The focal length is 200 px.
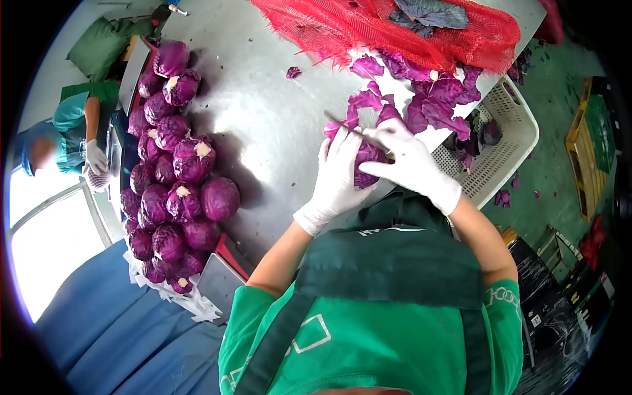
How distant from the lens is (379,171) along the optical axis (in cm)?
29.8

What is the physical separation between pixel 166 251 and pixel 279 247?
357 millimetres

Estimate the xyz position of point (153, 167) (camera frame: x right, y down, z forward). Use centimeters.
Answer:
(-50.9, -9.6, 45.4)

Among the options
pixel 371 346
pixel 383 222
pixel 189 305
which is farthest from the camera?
pixel 189 305

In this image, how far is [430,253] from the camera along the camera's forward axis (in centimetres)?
21.4

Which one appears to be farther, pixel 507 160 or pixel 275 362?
pixel 507 160

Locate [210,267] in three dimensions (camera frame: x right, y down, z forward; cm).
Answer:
(-32.5, 20.0, 50.8)

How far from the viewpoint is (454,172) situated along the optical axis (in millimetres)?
788

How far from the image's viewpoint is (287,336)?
0.167 metres

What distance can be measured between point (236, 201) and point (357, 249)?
35.6 cm

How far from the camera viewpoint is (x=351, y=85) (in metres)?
0.366

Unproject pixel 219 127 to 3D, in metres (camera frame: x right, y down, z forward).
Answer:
(-0.270, -0.192, 0.468)

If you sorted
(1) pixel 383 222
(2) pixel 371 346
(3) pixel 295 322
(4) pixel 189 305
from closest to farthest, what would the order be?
(2) pixel 371 346
(3) pixel 295 322
(1) pixel 383 222
(4) pixel 189 305

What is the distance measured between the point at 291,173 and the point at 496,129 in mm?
872

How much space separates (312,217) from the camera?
340 mm

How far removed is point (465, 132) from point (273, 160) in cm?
44.3

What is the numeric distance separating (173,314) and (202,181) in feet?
2.531

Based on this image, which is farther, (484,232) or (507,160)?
(507,160)

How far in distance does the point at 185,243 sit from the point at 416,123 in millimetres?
670

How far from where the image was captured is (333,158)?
1.071 ft

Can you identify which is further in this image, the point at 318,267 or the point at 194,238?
the point at 194,238

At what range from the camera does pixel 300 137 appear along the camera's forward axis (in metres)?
0.440

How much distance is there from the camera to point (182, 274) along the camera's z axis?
576mm
